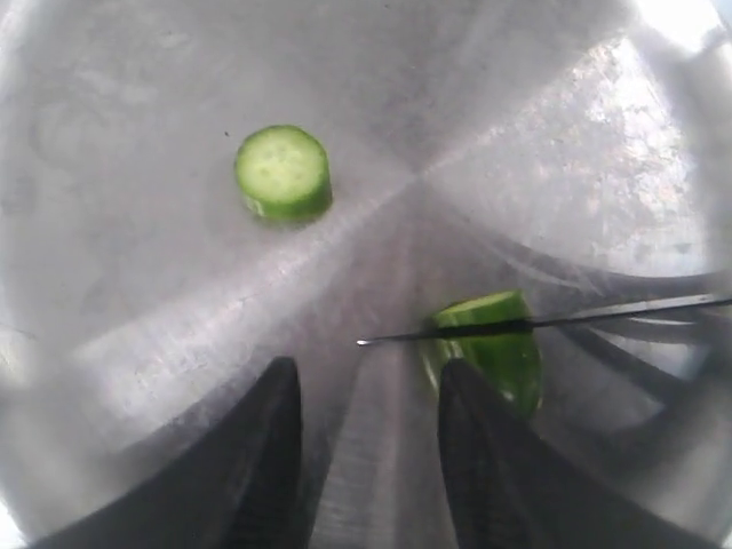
**What's the as-the-crow-flies distance from the cut green slice at column 283, row 170 to the surface at column 666, row 434?**
Looks like 129 mm.

**Please estimate how far the vegetable at column 494, row 351 lies from the steel plate at column 127, row 297.**
92 mm or so.

**What's the depth to the steel plate at column 127, row 297?**
About 141 mm from the camera.

**What depth would a depth sensor at the camera report for the surface at column 563, row 358?**
159 mm, roughly.

**Say whether the surface at column 602, row 117 is located less than 400 mm from the camera that shot this.**
Yes

**Tell me the distance from the camera to the cut green slice at column 283, row 170.**
The cut green slice at column 283, row 170 sits about 150 mm away.

**Quick one: depth of the vegetable at column 494, row 351?**
141 mm or so.

**What's the range from the camera to the surface at column 136, row 153?**
153 mm from the camera.

